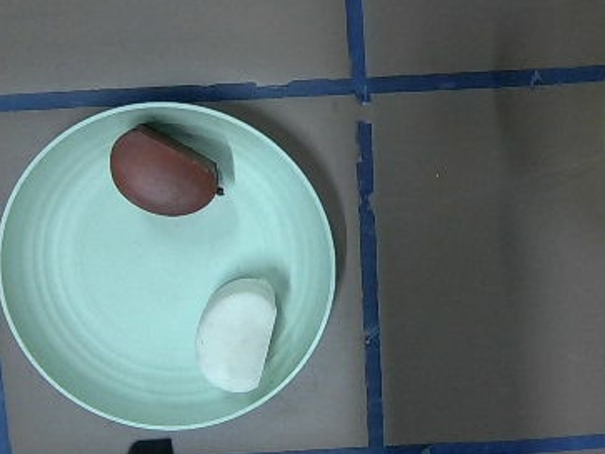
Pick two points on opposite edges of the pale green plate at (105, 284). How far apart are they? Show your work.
Actual size ≈ 19.9 cm
Edges: (165, 104), (165, 428)
Apparent size = 428 − 104 = 324 px
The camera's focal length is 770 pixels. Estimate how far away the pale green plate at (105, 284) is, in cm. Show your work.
Distance from the camera = focal length × actual size ÷ apparent size = 770 × 19.9 ÷ 324 = 47.3 cm
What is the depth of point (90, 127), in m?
0.45
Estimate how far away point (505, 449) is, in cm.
51.1
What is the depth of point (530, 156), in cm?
48.1
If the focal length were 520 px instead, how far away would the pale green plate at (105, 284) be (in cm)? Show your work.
Distance from the camera = focal length × actual size ÷ apparent size = 520 × 19.9 ÷ 324 = 31.9 cm
